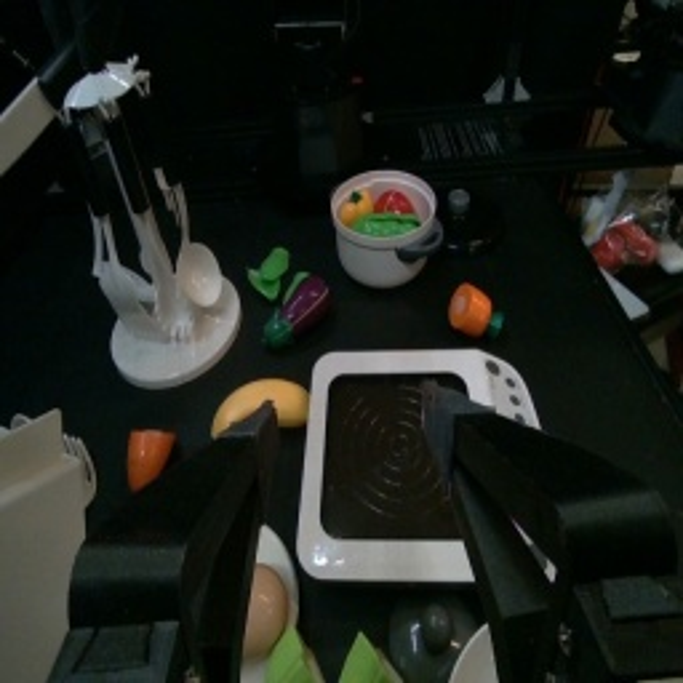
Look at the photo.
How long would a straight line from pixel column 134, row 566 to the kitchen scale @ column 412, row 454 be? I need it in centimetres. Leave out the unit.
25.1
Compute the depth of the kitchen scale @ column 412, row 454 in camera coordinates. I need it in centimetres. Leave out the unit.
30.3
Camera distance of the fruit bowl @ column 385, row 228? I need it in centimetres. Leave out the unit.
42.6
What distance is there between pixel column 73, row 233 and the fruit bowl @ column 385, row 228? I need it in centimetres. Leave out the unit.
44.3
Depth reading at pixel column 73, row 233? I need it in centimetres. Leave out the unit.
57.4
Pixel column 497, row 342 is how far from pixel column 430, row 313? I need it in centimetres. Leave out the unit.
6.9
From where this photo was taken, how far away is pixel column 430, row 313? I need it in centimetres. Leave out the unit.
42.9
